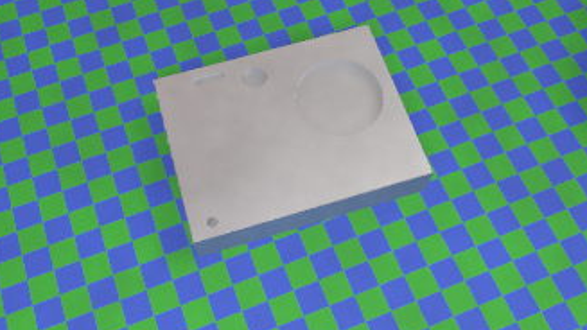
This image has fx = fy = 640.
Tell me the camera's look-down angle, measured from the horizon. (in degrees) 66 deg
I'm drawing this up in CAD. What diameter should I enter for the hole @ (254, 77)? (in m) 0.015 metres
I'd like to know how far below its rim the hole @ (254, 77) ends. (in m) 0.007 metres
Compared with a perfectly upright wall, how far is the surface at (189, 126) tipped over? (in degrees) 90 deg
